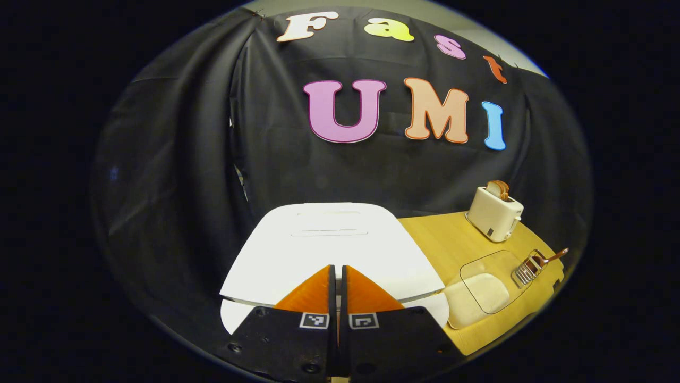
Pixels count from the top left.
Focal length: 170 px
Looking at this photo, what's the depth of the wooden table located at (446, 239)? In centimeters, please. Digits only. 45.9
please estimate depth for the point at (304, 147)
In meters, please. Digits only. 0.577
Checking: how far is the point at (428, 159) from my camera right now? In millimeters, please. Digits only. 602
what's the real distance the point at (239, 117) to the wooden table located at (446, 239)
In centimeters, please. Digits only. 84.8
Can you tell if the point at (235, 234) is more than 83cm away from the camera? No.
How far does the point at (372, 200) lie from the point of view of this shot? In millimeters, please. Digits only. 681
